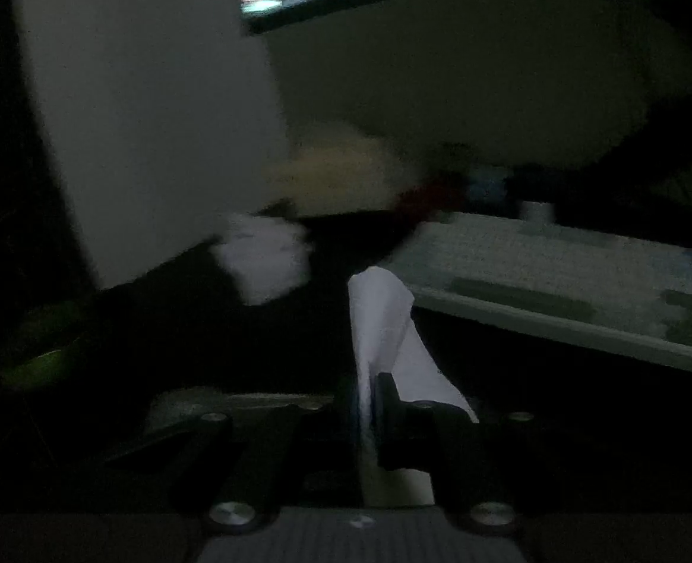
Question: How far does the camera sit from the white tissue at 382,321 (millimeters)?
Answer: 132

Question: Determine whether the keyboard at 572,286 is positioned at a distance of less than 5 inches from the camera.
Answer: no

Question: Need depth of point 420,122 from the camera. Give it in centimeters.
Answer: 61

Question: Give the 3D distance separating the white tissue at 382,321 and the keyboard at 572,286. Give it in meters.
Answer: 0.26

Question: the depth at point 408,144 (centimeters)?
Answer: 64

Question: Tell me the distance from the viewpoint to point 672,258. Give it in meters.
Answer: 0.31

